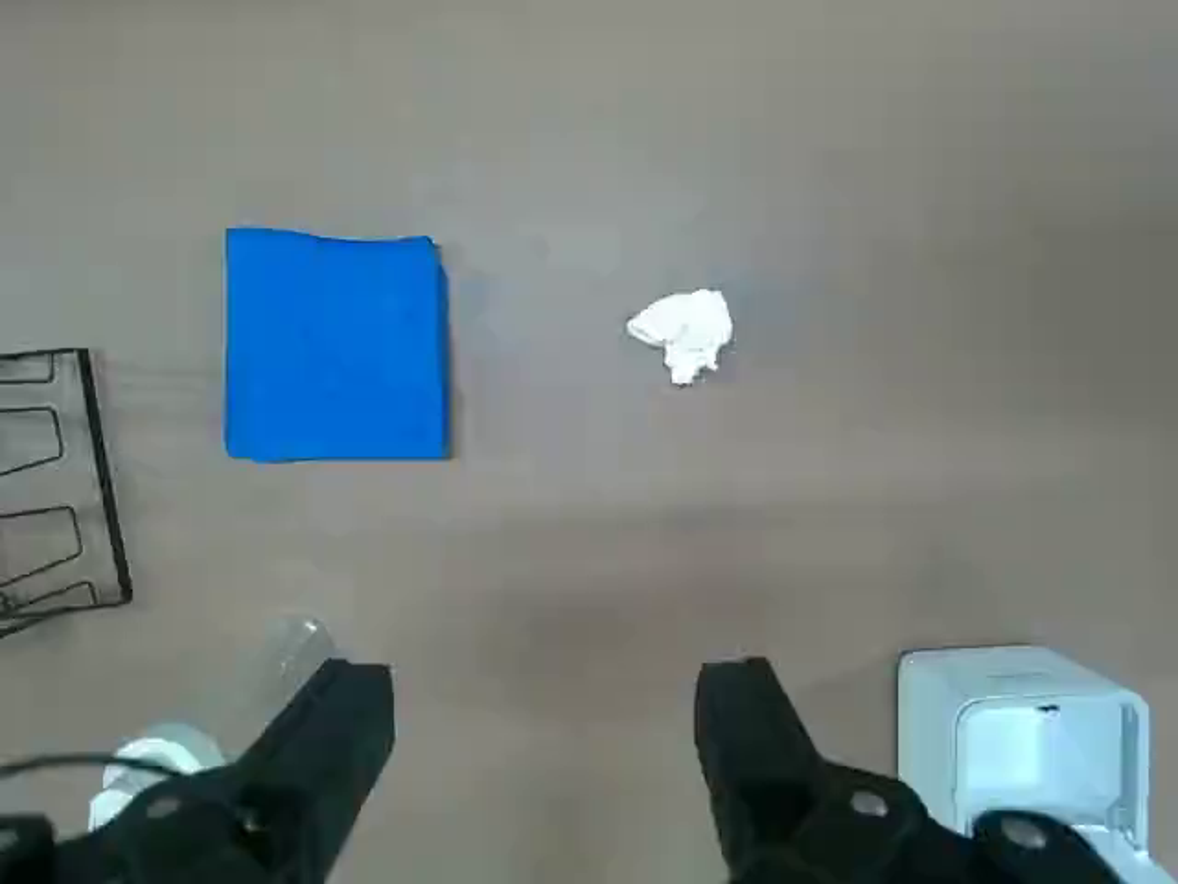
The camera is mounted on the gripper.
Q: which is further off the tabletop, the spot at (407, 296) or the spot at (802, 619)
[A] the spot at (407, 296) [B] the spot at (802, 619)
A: [A]
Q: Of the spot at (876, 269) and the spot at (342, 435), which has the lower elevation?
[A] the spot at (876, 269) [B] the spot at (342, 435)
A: [A]
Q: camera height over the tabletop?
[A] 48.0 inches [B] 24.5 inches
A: [B]
